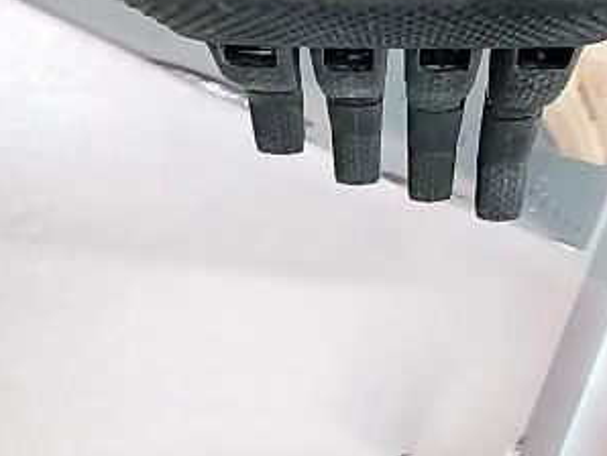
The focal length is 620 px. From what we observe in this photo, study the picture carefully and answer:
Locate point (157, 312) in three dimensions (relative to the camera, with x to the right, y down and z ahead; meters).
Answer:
(-0.207, 0.122, 0.935)

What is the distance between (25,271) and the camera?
76.3 centimetres

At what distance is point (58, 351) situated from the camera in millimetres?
832

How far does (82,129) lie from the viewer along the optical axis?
2.479 ft

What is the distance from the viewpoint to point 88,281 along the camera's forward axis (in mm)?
831

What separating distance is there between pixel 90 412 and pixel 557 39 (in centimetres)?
92.9

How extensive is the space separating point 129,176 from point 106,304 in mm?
177

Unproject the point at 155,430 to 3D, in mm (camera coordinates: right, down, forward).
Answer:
(-227, 318, 1012)

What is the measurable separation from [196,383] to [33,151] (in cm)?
48.8

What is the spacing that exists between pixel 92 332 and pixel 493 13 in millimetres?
861

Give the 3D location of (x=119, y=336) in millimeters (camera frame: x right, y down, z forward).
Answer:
(-249, 150, 896)

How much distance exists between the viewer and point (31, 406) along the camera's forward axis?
827mm

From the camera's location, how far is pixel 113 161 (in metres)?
0.799

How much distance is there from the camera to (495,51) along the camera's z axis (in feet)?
0.366

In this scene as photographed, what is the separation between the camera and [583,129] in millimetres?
685

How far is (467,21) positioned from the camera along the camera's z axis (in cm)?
7.4

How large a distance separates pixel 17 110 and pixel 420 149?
64.4 centimetres
